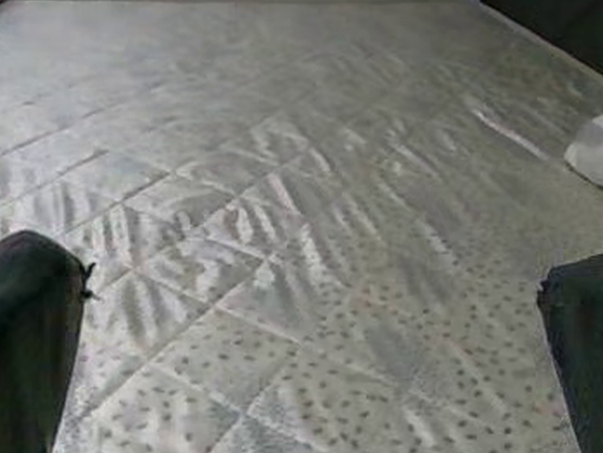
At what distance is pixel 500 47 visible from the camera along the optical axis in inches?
56.96

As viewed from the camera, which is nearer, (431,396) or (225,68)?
(431,396)

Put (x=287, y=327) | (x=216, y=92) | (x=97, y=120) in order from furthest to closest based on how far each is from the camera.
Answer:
(x=216, y=92) > (x=97, y=120) > (x=287, y=327)

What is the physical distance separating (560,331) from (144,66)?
1.14 metres

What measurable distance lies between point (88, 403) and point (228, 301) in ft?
0.58

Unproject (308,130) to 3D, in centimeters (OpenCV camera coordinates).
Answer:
(0.8, -13.8, 102.9)

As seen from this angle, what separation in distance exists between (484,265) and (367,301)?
0.16m

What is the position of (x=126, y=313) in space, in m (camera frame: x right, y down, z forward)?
(-0.164, 0.082, 0.650)

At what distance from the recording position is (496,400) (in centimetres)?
61.6

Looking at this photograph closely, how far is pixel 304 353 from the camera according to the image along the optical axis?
2.080 ft

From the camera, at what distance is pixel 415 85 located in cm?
123.1

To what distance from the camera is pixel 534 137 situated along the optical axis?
3.627 ft

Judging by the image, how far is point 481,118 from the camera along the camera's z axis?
3.740 ft

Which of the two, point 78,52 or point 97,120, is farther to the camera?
point 78,52

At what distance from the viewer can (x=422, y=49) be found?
1.39 m

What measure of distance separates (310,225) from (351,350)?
206 mm

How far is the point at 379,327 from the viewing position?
0.68 meters

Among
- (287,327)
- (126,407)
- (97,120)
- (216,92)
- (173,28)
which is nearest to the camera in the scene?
(126,407)

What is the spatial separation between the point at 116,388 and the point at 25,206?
12.07 inches

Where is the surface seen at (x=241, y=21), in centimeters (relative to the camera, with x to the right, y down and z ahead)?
(-12.3, -40.9, 142.0)

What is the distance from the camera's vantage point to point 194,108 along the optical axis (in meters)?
1.05

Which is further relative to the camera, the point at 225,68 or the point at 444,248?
the point at 225,68

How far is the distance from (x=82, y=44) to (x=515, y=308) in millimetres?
873
